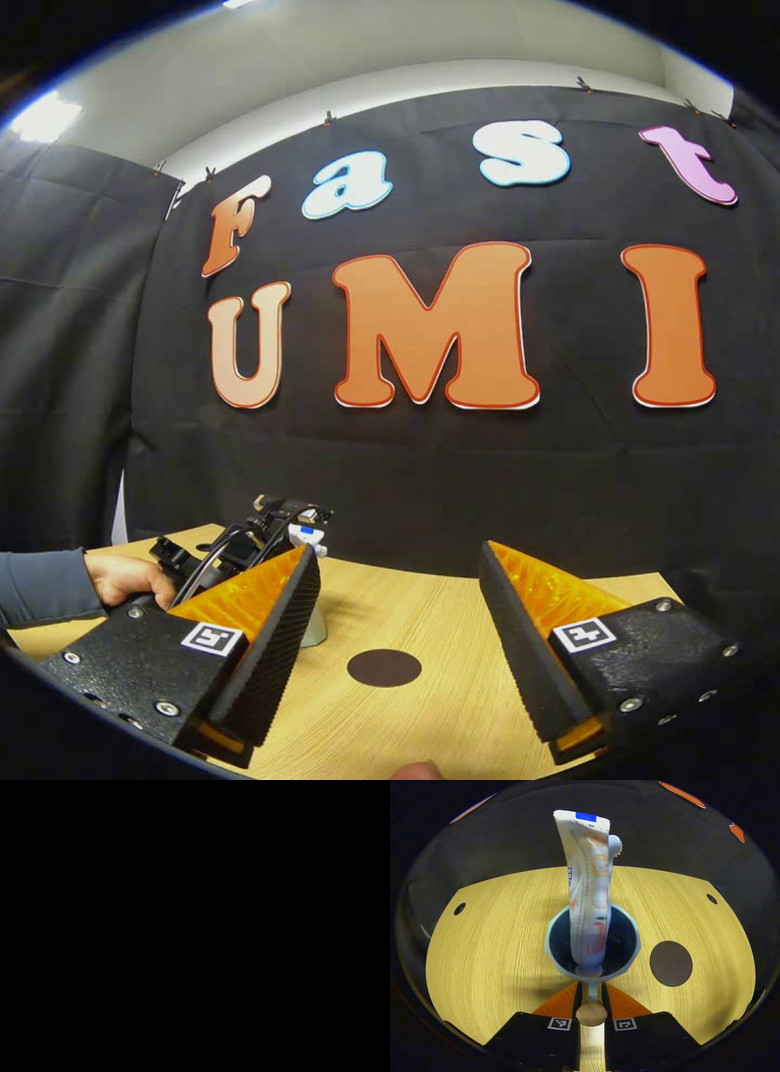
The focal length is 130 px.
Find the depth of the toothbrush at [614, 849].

3.5 in

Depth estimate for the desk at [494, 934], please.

8.6 in

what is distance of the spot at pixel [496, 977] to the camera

6.7 in

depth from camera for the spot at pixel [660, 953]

7.6 in

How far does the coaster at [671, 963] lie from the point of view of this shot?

7.1 in

